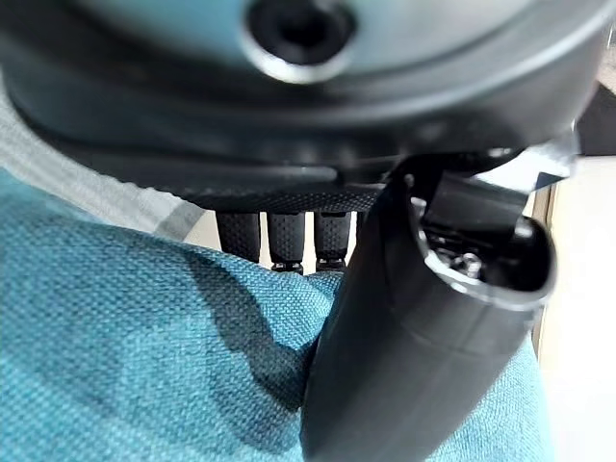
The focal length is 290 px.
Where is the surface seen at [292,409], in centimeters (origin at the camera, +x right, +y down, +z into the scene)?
(-0.8, 4.6, 8.0)

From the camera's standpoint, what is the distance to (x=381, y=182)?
7.2 cm

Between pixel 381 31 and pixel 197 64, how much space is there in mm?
30

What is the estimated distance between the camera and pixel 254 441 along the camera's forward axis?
78 mm

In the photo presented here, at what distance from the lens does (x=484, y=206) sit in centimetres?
6.1

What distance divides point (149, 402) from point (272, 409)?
0.102 ft

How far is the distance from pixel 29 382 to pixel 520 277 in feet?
0.36

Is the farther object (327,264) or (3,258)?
(327,264)

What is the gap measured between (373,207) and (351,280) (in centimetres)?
1.8

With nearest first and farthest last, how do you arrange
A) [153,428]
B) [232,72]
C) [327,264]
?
[232,72], [153,428], [327,264]

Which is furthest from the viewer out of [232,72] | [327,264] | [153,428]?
[327,264]

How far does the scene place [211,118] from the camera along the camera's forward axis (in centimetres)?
5.3

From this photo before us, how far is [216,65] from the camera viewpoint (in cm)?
4.8

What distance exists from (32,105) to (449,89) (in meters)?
0.08

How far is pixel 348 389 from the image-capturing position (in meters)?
0.07

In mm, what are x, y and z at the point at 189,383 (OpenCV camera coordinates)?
(-35, 38, 78)

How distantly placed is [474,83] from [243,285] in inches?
2.71

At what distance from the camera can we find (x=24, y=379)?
6.5cm

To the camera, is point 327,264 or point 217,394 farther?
point 327,264

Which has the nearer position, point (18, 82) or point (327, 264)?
point (18, 82)

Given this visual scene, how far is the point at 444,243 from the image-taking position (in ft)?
0.21

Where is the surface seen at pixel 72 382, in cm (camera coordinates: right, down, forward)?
(-5.9, 3.3, 6.9)

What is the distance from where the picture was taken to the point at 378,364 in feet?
0.21
